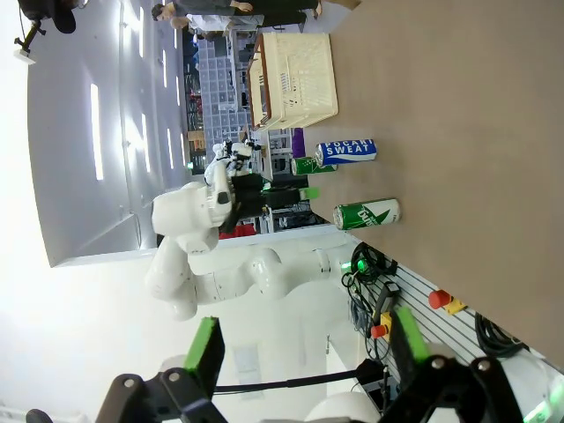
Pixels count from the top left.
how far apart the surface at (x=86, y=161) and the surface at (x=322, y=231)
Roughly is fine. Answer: 235 cm.
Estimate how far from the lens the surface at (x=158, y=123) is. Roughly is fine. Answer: 526 cm.
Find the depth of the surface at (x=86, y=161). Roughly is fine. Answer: 270 cm.
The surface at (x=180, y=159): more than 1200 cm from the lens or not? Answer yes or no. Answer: No.
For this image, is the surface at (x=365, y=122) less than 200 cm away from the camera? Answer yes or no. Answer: Yes.
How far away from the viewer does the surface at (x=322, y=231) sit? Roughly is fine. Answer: 228 cm.
